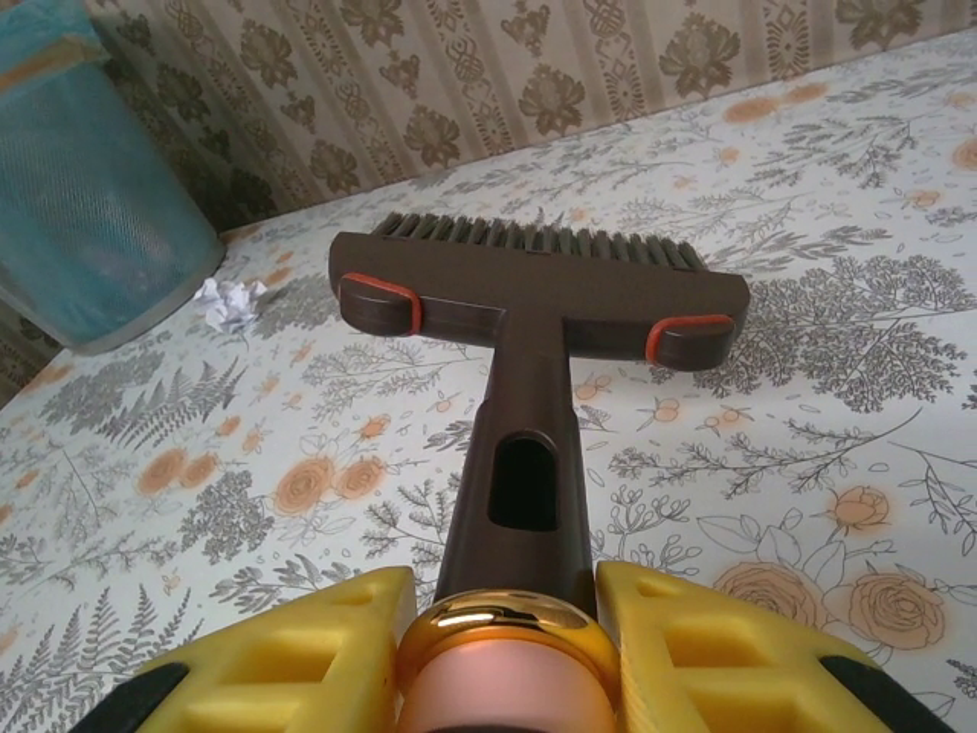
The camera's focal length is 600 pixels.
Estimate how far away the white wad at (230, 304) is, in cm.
53.8
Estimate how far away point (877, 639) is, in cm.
19.5
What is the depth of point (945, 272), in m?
0.288
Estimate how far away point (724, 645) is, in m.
0.072
